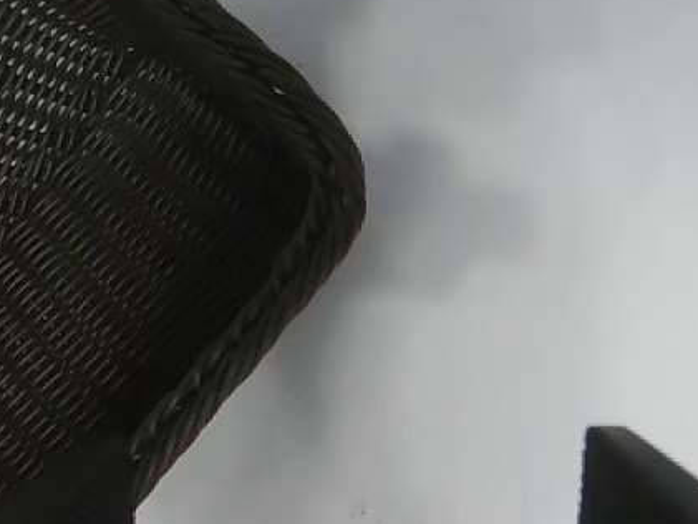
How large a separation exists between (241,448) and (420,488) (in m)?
0.079

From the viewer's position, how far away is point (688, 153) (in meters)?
0.303

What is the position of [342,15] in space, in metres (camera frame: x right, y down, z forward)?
(-0.002, -0.102, 0.350)

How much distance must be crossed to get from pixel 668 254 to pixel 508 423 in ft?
0.281

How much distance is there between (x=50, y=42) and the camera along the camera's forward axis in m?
0.337

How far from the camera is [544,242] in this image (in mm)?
318

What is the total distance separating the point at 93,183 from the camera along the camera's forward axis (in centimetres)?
37.7

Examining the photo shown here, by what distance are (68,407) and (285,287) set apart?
0.174 meters

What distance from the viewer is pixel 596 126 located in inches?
12.37

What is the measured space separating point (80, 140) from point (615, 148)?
0.735 feet

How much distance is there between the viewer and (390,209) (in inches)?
13.36

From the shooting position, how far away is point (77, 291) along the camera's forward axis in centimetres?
37.4

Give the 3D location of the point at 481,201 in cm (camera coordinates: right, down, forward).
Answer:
(5.2, -2.3, 32.7)

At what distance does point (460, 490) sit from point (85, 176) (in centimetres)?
21.4

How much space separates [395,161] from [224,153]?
7.4cm

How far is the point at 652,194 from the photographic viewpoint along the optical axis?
30.6 cm

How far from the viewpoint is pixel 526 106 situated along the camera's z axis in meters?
0.323

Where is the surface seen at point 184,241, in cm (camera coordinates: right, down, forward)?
(-7.1, -0.9, 36.3)
